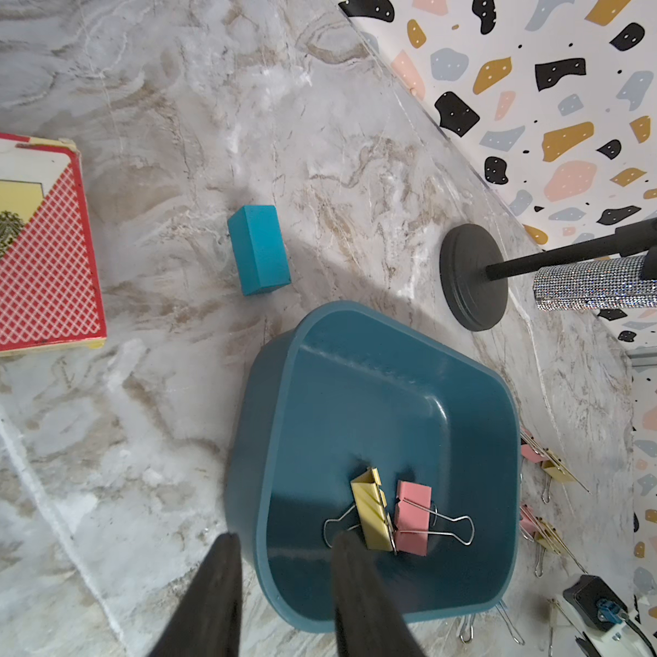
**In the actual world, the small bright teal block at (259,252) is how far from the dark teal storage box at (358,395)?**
13.5cm

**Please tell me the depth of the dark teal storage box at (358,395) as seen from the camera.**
29.6cm

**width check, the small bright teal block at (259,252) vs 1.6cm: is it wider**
yes

